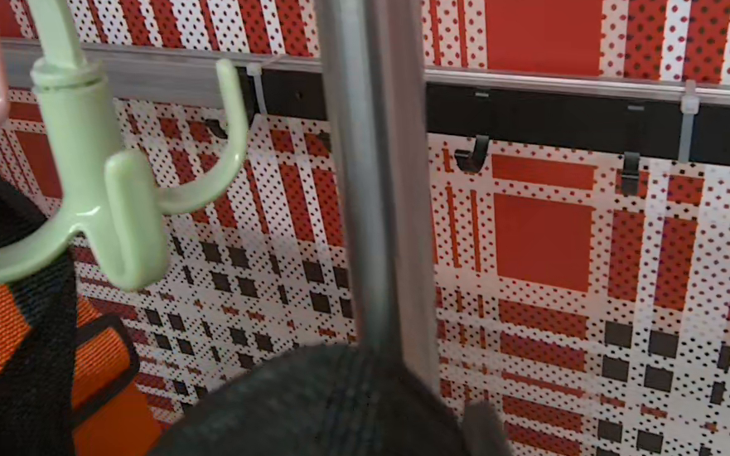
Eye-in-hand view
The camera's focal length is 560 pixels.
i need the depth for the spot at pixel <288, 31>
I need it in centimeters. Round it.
38 cm

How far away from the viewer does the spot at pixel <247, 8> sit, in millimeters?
383 mm

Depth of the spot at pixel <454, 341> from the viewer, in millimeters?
479 mm

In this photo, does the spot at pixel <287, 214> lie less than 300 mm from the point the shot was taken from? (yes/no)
no

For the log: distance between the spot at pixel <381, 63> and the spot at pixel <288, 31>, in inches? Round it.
12 in

